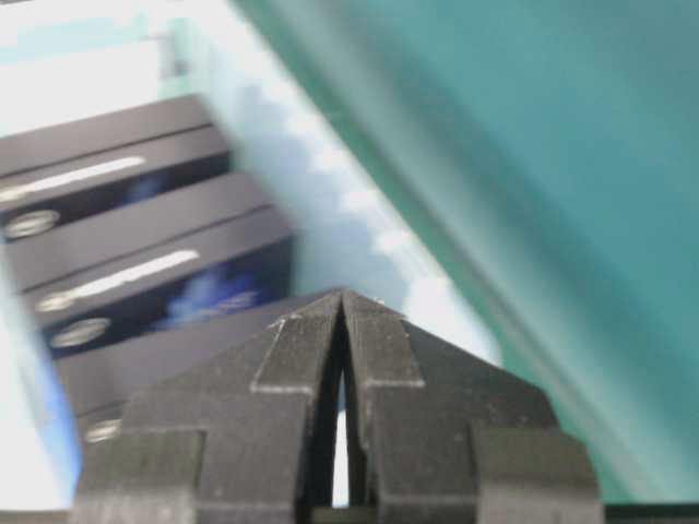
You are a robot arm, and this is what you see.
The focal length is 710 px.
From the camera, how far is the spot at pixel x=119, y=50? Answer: It's roughly 435 millimetres from the lens.
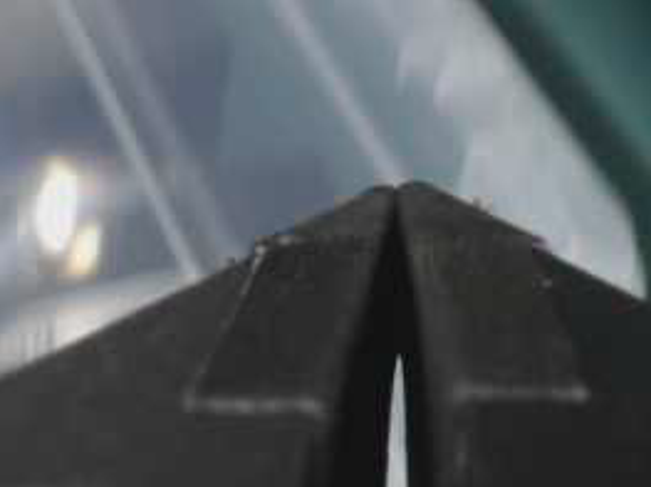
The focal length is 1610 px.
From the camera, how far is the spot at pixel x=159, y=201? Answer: It's roughly 336 millimetres from the lens.
